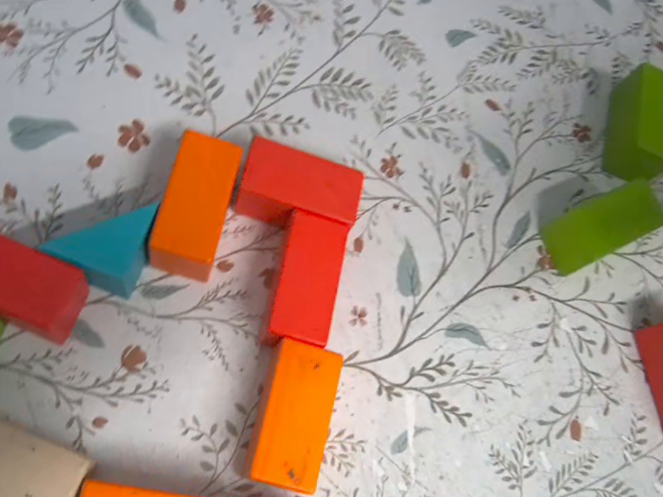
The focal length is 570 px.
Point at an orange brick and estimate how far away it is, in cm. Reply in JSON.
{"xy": [185, 236], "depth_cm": 26.0}
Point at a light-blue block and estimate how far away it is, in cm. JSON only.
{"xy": [105, 249], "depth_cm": 25.0}
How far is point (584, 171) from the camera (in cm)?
36.2
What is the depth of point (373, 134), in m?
0.33
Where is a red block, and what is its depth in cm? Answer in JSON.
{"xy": [9, 278], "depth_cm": 23.8}
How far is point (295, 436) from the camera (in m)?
0.25
